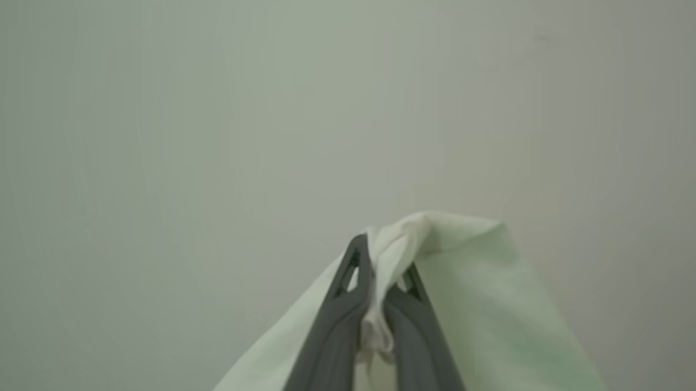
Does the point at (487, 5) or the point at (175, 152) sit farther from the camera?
The point at (175, 152).

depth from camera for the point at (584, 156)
33.0 centimetres.

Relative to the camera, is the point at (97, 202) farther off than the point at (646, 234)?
Yes.

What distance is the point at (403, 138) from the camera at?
37.3 centimetres.

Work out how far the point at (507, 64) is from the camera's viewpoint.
33.7 centimetres.

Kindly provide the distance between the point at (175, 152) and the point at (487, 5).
38.0 centimetres.

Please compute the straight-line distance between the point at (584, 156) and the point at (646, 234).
10.0 centimetres.

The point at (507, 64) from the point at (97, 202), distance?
51.6 centimetres.

